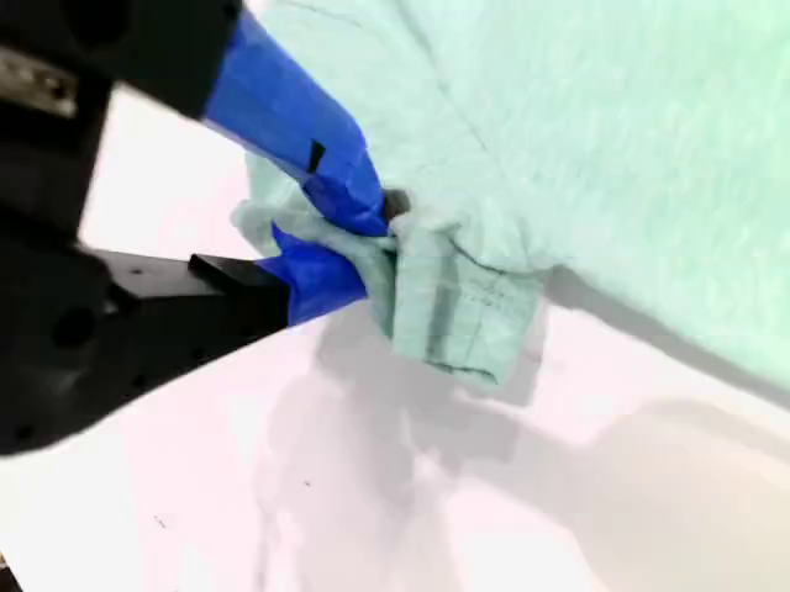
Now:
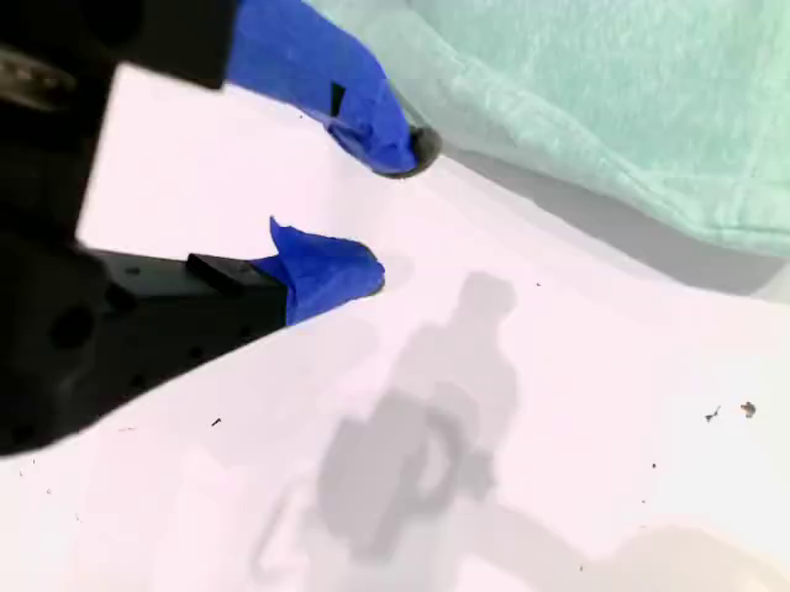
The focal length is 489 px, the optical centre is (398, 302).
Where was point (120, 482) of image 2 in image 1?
out of view
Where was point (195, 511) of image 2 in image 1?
out of view
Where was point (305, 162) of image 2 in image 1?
out of view
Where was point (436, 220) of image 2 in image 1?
out of view
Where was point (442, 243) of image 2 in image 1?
out of view
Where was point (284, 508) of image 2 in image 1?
out of view
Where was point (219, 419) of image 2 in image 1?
out of view
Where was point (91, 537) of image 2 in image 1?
out of view
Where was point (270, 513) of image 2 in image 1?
out of view
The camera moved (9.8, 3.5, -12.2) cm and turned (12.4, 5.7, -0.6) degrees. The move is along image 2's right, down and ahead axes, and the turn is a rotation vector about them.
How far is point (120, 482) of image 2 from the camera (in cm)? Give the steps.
Same point in image 1: out of view, so can't triangulate
Estimated depth ≈ 20.8 cm
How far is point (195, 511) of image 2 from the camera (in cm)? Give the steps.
Same point in image 1: out of view, so can't triangulate
Estimated depth ≈ 18.2 cm
